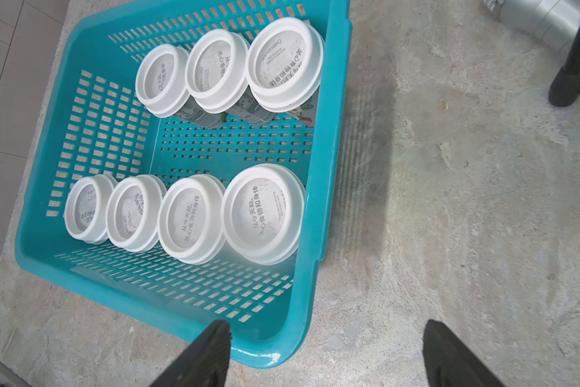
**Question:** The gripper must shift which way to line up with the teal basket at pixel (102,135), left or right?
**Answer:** Left

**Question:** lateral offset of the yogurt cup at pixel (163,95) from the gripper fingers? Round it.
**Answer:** Left 17 cm

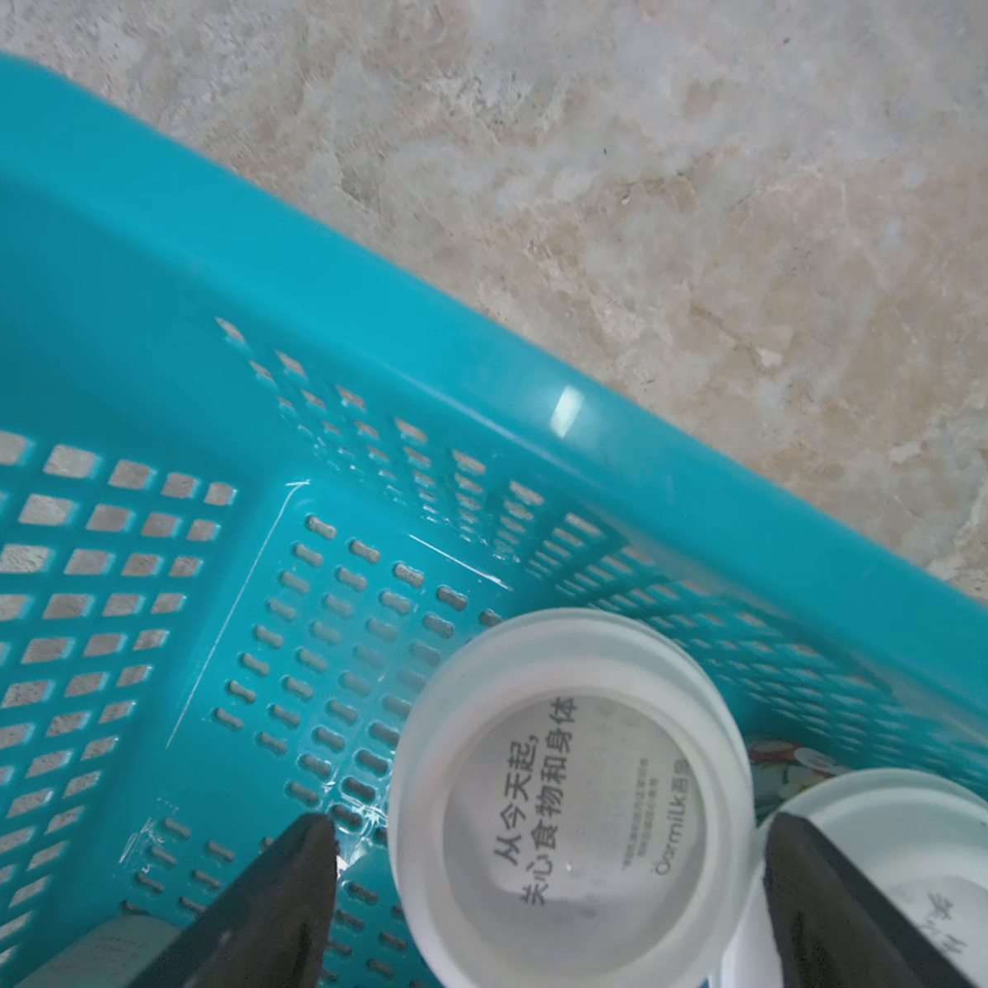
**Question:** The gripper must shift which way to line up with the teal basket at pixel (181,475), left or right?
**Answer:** Left

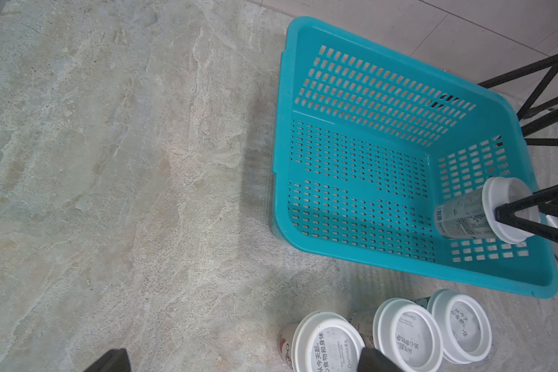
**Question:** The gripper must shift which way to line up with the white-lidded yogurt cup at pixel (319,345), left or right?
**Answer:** Right

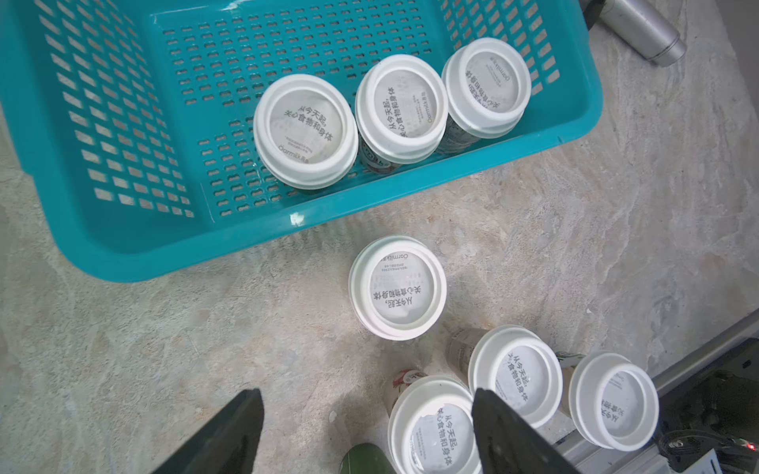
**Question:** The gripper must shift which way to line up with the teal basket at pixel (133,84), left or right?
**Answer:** Left

